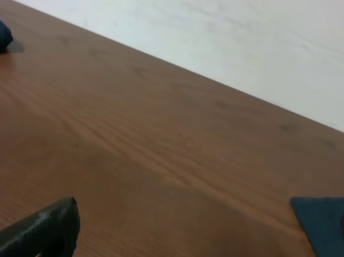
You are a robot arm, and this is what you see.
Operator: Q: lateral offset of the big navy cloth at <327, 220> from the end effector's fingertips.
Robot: Around 0.149 metres to the right.
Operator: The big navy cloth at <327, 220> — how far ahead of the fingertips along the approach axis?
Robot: 0.184 metres more.
